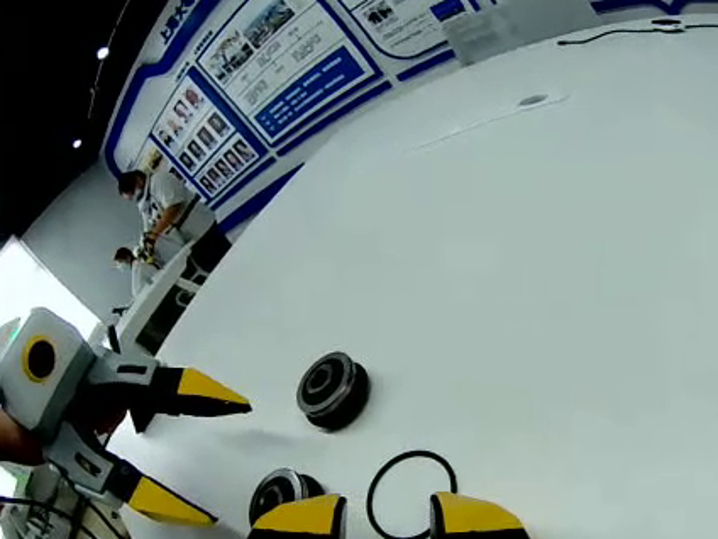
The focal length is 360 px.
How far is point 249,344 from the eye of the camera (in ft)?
1.128

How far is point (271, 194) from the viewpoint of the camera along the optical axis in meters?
3.221

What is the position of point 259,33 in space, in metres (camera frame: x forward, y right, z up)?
(2.079, -0.721, 1.704)

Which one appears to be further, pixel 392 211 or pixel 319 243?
pixel 319 243

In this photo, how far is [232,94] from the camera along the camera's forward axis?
2539mm

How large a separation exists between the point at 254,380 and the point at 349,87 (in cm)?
237.7

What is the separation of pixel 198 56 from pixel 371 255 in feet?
9.787

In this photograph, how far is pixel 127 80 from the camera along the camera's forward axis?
267.5 cm

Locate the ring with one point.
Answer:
[414, 494]

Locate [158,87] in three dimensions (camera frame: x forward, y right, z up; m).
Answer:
(2.661, -1.872, 1.771)

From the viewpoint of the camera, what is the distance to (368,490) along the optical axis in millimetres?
142

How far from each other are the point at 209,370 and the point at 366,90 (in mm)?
2295

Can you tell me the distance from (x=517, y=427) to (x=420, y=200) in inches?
10.02

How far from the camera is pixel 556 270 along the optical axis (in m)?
0.173

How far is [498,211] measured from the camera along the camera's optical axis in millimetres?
249

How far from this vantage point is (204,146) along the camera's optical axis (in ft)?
10.009

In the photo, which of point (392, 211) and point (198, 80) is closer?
point (392, 211)
